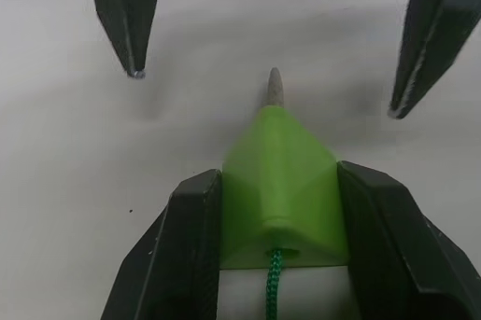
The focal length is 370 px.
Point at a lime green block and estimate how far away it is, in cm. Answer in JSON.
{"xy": [279, 202], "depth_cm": 7.4}
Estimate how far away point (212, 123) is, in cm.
11.7
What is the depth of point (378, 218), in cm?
6.8
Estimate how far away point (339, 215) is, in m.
0.086
